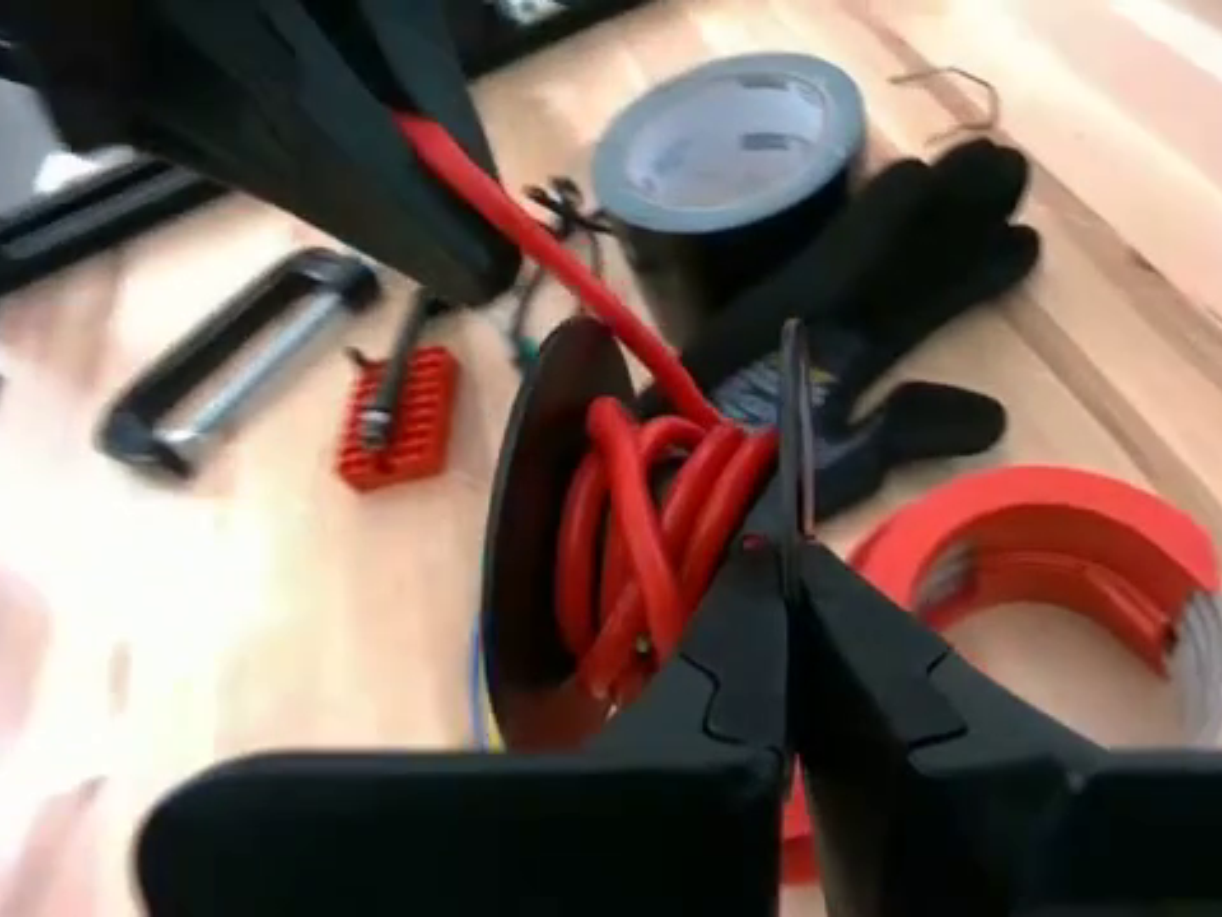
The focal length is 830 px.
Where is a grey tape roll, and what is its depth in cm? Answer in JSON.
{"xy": [729, 154], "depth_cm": 35.7}
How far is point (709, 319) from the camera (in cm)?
31.2
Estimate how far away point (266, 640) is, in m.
0.327
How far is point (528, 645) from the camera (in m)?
0.113
